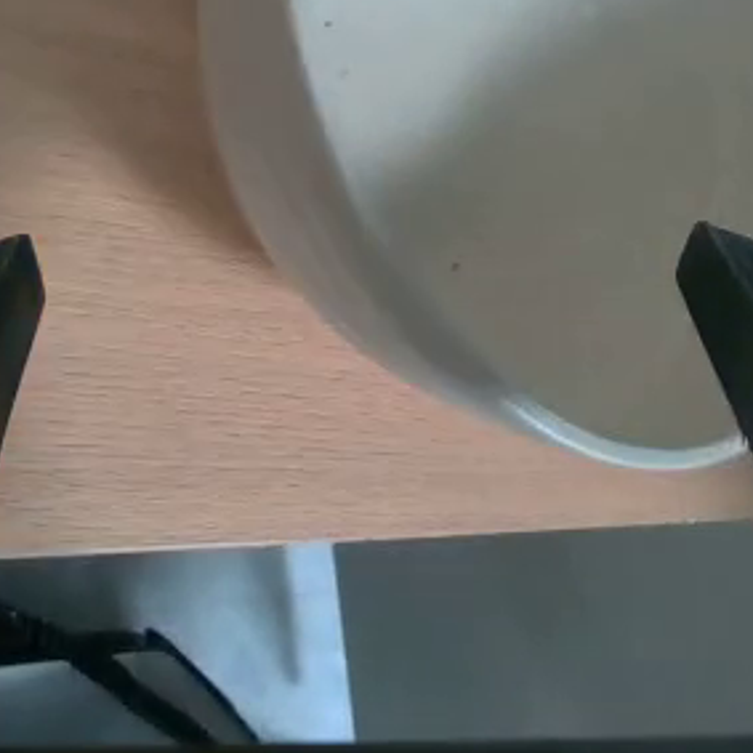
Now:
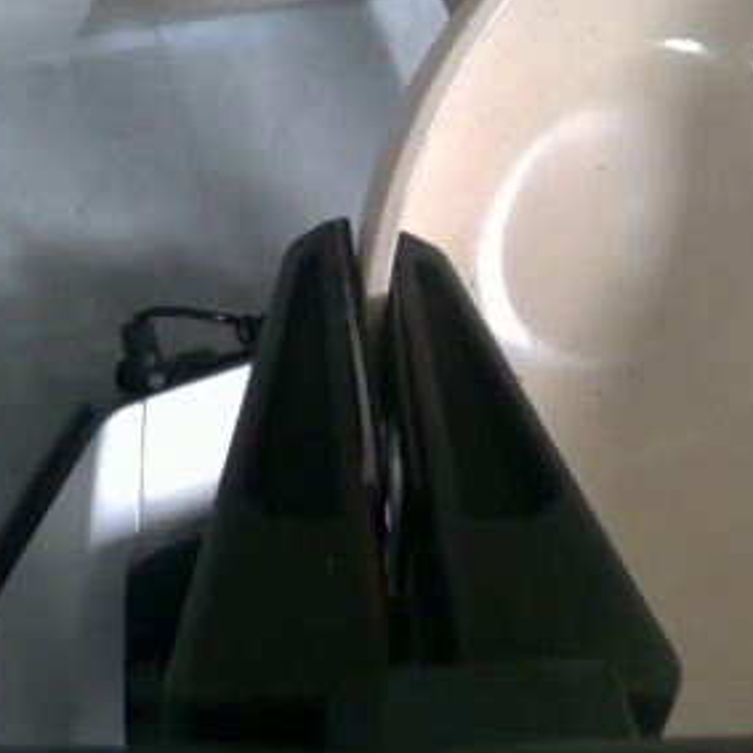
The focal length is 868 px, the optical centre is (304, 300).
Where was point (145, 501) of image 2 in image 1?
out of view
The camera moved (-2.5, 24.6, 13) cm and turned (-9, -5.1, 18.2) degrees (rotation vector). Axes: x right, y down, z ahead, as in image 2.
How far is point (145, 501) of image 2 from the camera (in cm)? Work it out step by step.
Same point in image 1: out of view, so can't triangulate
Depth: about 54.8 cm
